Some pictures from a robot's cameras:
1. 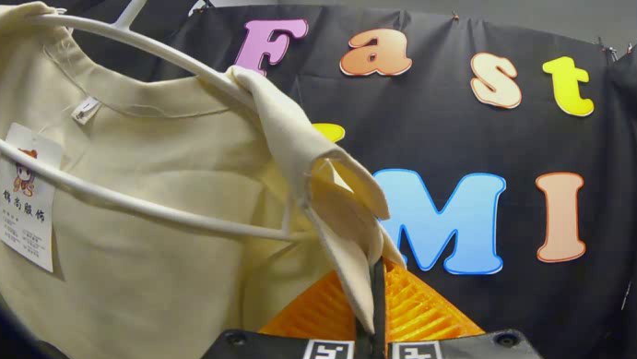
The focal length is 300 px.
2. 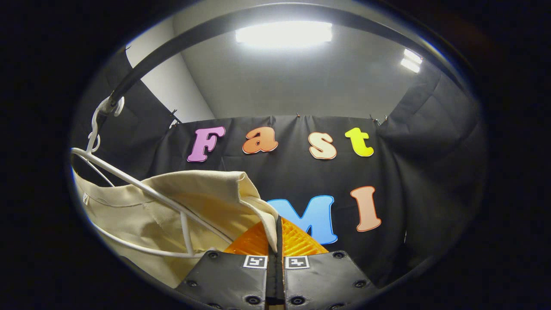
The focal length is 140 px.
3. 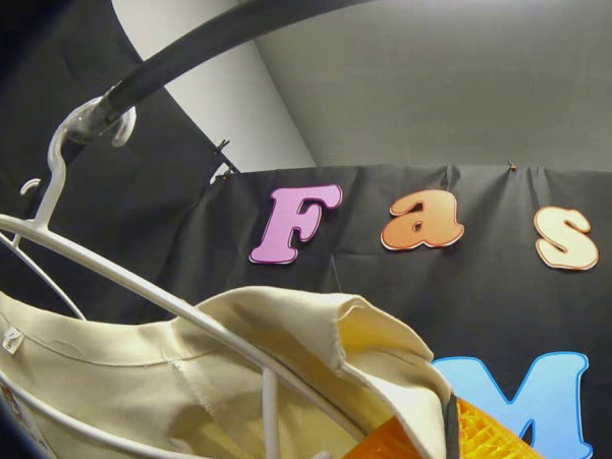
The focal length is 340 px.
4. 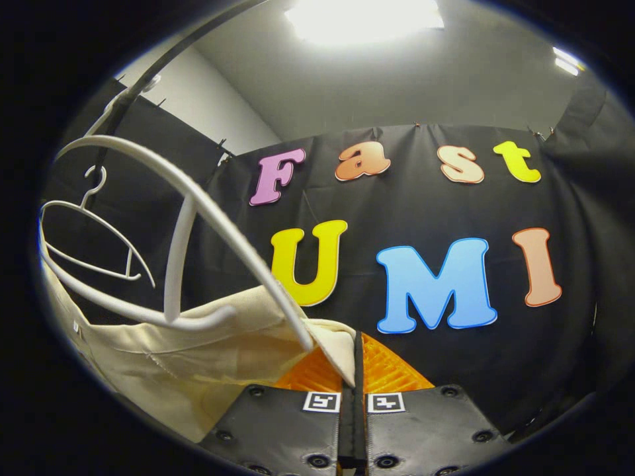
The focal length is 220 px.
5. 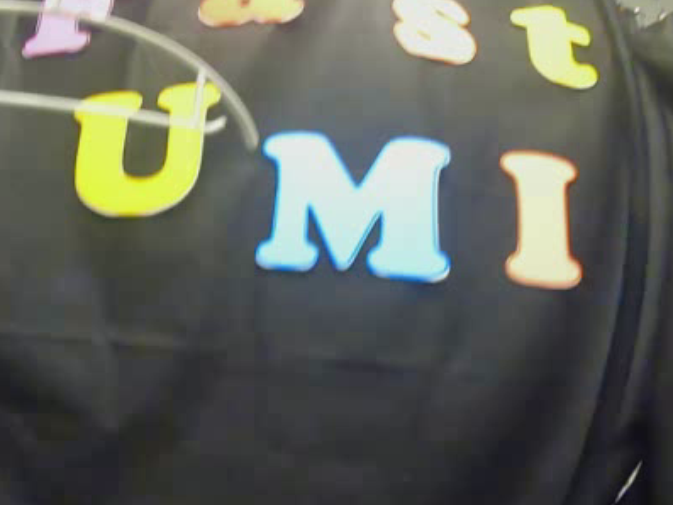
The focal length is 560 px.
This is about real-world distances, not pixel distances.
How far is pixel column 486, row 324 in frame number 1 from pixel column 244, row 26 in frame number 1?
134.9 cm.
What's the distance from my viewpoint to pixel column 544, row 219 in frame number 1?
59.9 cm.
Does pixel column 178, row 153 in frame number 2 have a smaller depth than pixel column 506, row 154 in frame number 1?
No.
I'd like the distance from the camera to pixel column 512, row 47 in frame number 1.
75.7 cm.
